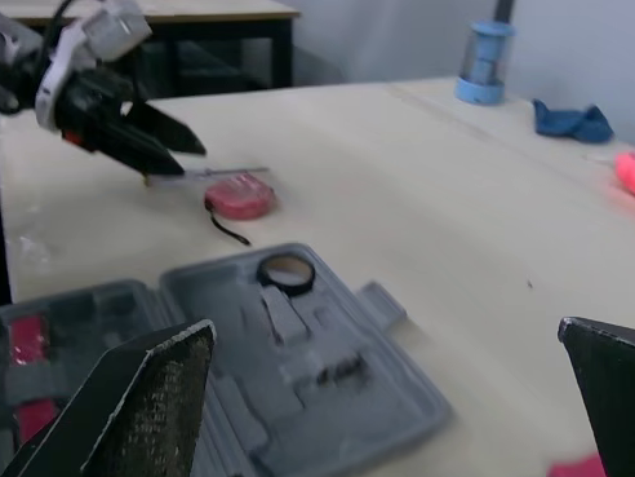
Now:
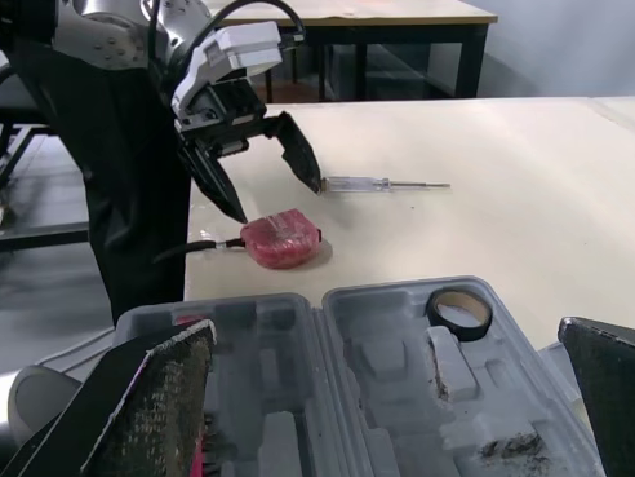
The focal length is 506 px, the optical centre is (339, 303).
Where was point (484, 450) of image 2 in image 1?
[318, 378]
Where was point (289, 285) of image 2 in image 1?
[122, 272]
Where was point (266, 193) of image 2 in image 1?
[83, 195]
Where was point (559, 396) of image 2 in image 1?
[375, 325]
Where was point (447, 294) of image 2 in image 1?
[274, 260]
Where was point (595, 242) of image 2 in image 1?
[397, 203]
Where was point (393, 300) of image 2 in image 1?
[226, 273]
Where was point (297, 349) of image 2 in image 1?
[140, 328]
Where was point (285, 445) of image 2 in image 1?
hidden
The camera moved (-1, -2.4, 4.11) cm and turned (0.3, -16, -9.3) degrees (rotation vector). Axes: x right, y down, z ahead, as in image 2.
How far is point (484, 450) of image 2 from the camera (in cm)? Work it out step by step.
Same point in image 1: (318, 378)
Lens distortion: small
Corrected for the turn = (318, 378) rotated by (-0.3, 16, 9.3) degrees = (448, 390)
Parallax in y = 390 - 450 = -60 px
Pixels from centre = 390 - 303 = 87 px
Depth = (focal length * move down - pixels from centre * move ahead) / parallax = (506 * (-2.4) - 87 * 4.11) / (-60) = (-1214.4 - 357.57) / (-60) = -1571.97 / (-60) = 26.2 cm
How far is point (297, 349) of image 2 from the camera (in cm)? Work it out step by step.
Same point in image 1: (140, 328)
Lens distortion: small
Corrected for the turn = (140, 328) rotated by (-0.3, 16, 9.3) degrees = (288, 310)
Parallax in y = 310 - 349 = -39 px
Pixels from centre = 310 - 303 = 7 px
Depth = (focal length * move down - pixels from centre * move ahead) / parallax = (506 * (-2.4) - 7 * 4.11) / (-39) = (-1214.4 - 28.77) / (-39) = -1243.17 / (-39) = 31.9 cm
